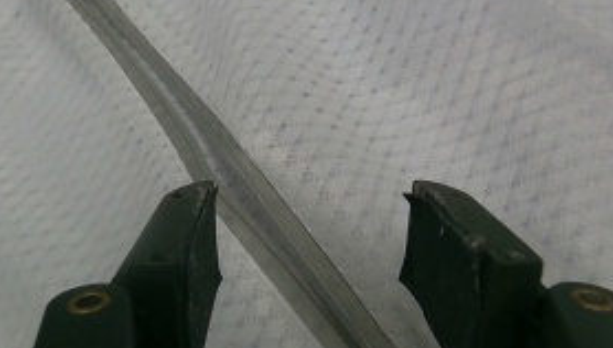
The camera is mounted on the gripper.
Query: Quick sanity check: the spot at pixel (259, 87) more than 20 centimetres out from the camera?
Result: No
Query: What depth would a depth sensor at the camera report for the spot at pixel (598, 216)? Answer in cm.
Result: 12.9 centimetres
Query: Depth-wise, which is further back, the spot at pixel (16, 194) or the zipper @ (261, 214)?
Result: The spot at pixel (16, 194)
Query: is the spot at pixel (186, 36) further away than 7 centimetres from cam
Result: Yes
